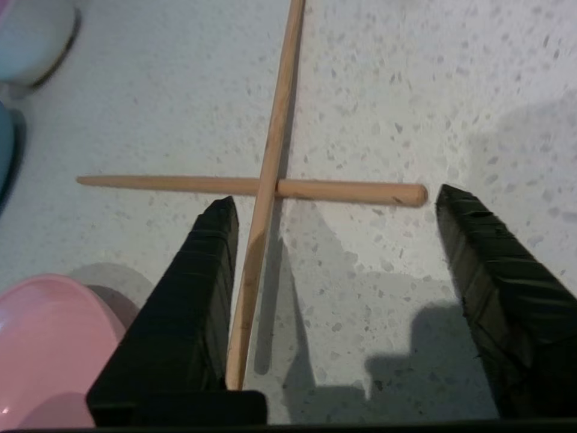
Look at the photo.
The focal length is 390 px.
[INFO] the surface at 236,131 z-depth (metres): 0.210
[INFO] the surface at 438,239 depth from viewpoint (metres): 0.132
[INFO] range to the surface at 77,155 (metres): 0.308
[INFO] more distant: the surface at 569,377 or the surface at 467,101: surface at 467,101
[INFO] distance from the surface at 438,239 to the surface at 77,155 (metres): 0.284
